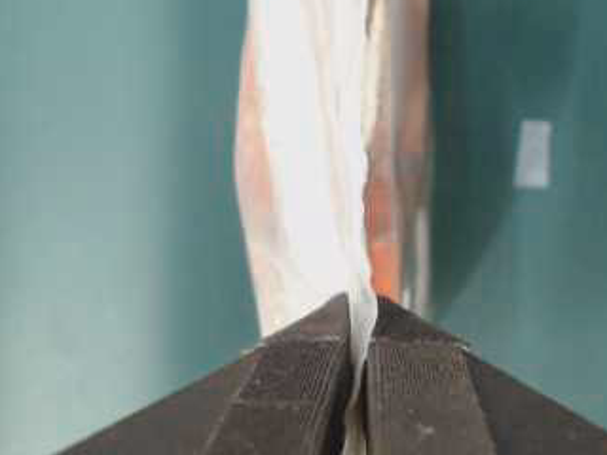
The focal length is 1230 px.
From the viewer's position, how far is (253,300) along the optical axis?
0.354m

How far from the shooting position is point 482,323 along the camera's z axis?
35.2 centimetres

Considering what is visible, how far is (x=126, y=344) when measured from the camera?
14.17 inches

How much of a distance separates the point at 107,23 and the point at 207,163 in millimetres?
45

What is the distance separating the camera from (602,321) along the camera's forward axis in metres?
0.350

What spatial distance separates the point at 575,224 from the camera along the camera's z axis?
34.2cm

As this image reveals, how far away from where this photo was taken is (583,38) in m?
0.326

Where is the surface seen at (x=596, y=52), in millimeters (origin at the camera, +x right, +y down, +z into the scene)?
(78, -47, 327)

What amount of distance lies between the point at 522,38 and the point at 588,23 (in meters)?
0.018

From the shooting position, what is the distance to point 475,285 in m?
0.348

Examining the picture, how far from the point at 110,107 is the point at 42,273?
5.3cm

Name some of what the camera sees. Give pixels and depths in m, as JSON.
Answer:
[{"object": "small white tag", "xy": [533, 154], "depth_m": 0.336}]

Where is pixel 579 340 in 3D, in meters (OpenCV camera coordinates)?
(0.080, 0.033, 0.352)

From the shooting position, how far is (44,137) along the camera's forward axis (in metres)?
0.343

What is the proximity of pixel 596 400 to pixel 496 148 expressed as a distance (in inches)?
3.25
